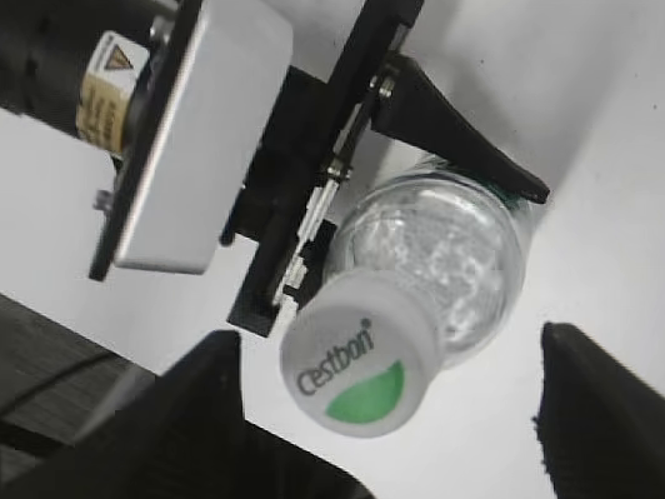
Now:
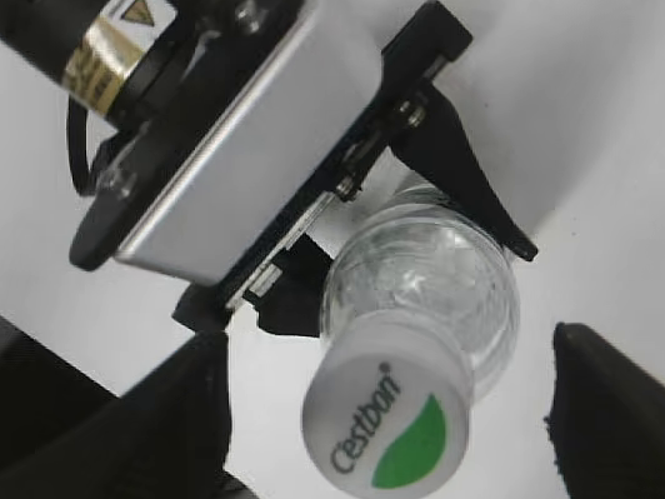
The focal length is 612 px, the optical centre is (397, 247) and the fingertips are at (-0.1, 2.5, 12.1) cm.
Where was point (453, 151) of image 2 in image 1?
[425, 111]
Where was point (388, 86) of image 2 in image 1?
[355, 68]
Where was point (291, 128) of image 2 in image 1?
[221, 115]
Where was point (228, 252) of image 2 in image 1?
[202, 238]
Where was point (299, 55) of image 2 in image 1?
[202, 52]
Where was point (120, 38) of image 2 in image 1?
[109, 86]
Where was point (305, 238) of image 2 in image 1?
[327, 226]
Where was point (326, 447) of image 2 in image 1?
[296, 371]
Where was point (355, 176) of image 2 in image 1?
[344, 158]
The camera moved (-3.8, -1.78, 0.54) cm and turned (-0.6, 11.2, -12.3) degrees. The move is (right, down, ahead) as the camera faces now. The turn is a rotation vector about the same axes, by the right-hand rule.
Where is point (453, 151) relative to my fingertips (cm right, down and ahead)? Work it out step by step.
In image 1: (425, 111)
Lens distortion: small
Corrected for the turn = (425, 111) rotated by (0.6, -11.2, 12.3) degrees = (335, 100)
Disparity in x = 335 - 453 = -118 px
Pixels from centre = 335 - 397 = -62 px
Depth = (focal length * move right - pixels from centre * move ahead) / disparity = (612 * (-3.8) - (-62) * 0.54) / (-118) = (-2325.6 - (-33.48)) / (-118) = -2292.12 / (-118) = 19.4 cm
Right of the camera = (x - centre x) * depth / focal length = (453 - 397) * 19.4 / 612 = 1.8 cm
Down from the camera = (y - centre y) * depth / focal length = (151 - 247) * 19.4 / 612 = -3.0 cm
From the fingertips = (right, down, depth) - fingertips = (1.8, -3.0, 19.4) - (-0.1, 2.5, 12.1) = (1.9, -5.5, 7.3) cm
Is that point where the fingertips would close? no
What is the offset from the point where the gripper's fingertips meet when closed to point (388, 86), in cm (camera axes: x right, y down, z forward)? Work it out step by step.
In image 1: (355, 68)
Lens distortion: small
Corrected for the turn = (355, 68) rotated by (0.6, -11.2, 12.3) degrees = (274, 38)
Disparity in x = 274 - 388 = -114 px
Pixels from centre = 274 - 397 = -123 px
Depth = (focal length * move right - pixels from centre * move ahead) / disparity = (612 * (-3.8) - (-123) * 0.54) / (-114) = (-2325.6 - (-66.42)) / (-114) = -2259.18 / (-114) = 19.8 cm
Right of the camera = (x - centre x) * depth / focal length = (388 - 397) * 19.8 / 612 = -0.3 cm
Down from the camera = (y - centre y) * depth / focal length = (86 - 247) * 19.8 / 612 = -5.2 cm
From the fingertips = (right, down, depth) - fingertips = (-0.3, -5.2, 19.8) - (-0.1, 2.5, 12.1) = (-0.2, -7.7, 7.7) cm
Is that point where the fingertips would close? no
